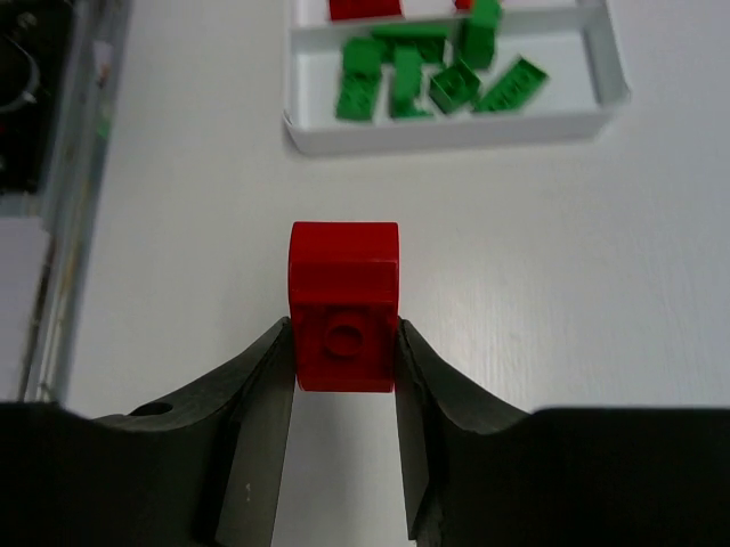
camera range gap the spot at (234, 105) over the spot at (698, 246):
5.6 cm
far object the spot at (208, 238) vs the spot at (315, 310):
the spot at (208, 238)
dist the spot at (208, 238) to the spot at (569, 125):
30.8 cm
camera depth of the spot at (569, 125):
35.2 cm
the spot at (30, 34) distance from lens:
42.8 cm
